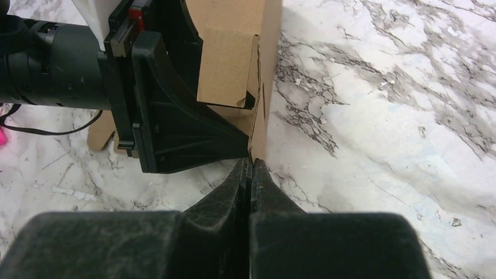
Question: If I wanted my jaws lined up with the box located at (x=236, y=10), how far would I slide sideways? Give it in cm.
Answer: Left by 0.9 centimetres.

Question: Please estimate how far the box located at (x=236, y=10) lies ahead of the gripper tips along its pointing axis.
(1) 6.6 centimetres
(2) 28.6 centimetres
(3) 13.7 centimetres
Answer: 1

